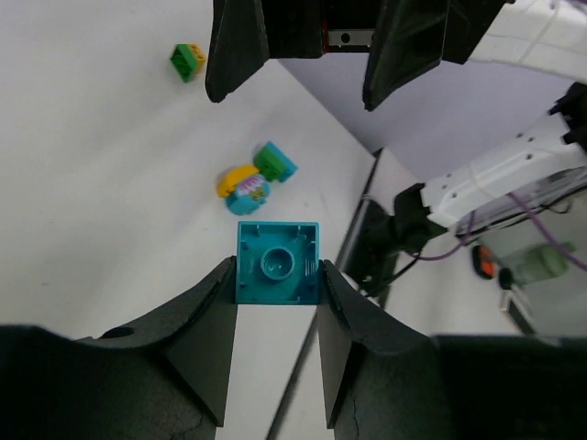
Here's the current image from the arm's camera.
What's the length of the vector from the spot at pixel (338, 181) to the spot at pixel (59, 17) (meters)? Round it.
0.49 meters.
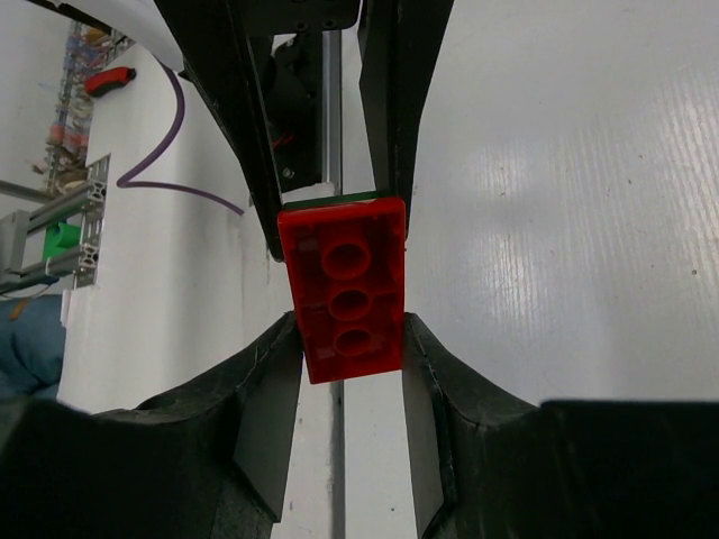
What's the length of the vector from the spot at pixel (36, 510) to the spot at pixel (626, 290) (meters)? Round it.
0.33 meters.
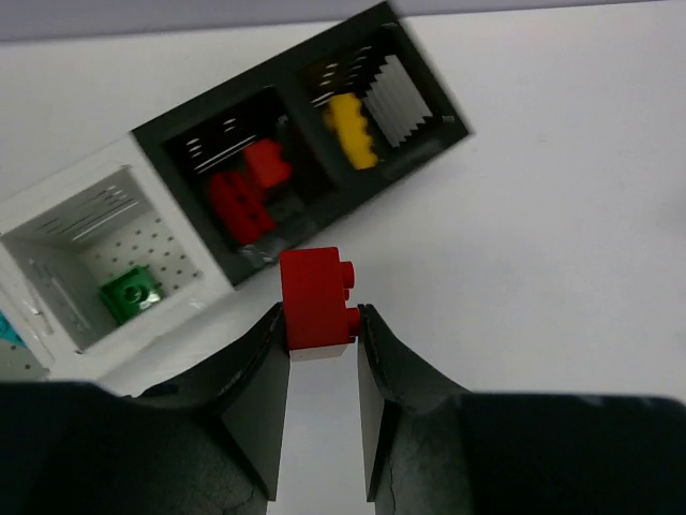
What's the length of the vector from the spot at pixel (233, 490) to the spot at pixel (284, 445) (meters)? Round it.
0.32 meters.
